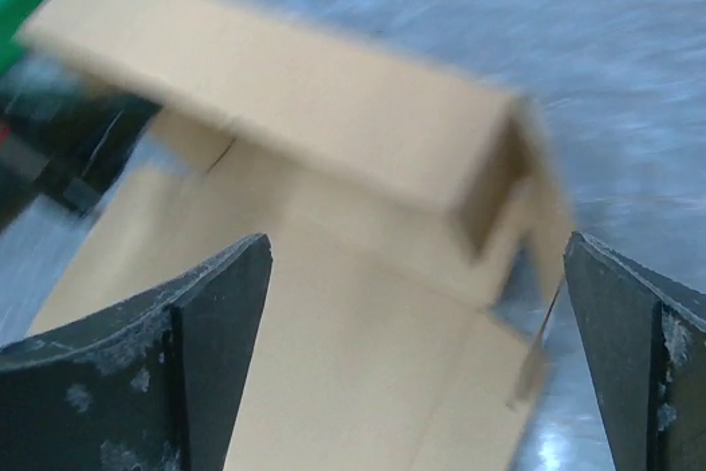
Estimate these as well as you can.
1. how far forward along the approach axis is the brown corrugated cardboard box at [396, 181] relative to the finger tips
1.9 in
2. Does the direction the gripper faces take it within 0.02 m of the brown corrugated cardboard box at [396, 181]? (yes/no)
no
